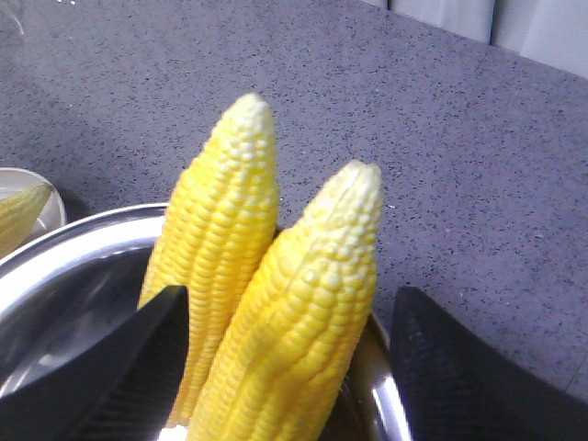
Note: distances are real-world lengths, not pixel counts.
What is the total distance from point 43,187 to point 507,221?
36.9cm

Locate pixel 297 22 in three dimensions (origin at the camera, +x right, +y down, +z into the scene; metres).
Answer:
(0.004, -0.204, 0.505)

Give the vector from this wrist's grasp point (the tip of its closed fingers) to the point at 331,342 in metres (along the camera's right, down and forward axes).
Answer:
(0.012, 0.014, 0.026)

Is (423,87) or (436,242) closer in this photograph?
(436,242)

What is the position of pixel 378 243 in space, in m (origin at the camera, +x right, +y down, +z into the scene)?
(0.063, 0.027, 0.340)

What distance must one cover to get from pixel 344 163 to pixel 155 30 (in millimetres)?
313

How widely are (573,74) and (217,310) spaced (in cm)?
38.0

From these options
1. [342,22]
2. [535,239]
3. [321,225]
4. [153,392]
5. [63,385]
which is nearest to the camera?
[63,385]

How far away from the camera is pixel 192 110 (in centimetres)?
45.7

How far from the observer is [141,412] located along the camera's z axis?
0.09 m

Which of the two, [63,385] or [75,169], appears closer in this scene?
[63,385]

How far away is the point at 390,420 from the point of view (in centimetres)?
16.1

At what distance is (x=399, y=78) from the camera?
0.43 m

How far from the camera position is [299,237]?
14.5 cm

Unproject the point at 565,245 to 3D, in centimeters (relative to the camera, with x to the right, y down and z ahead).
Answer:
(18.5, 2.7, 31.3)

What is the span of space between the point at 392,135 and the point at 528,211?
4.86 inches

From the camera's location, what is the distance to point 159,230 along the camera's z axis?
0.23 metres

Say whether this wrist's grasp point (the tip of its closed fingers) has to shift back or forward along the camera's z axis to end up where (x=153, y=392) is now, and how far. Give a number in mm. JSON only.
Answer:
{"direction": "back", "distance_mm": 28}

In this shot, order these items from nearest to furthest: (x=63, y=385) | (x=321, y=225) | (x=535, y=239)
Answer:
(x=63, y=385) → (x=321, y=225) → (x=535, y=239)

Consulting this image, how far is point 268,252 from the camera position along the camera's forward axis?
0.16 meters

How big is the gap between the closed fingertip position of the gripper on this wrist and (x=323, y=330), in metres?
0.03

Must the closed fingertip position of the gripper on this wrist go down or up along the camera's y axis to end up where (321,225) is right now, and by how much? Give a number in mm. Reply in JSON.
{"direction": "up", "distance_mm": 24}

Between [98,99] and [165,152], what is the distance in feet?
0.42

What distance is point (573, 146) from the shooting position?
35.5cm

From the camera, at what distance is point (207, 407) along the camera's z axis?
0.17m

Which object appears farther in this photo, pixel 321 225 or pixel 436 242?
pixel 436 242

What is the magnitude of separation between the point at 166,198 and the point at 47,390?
341 millimetres
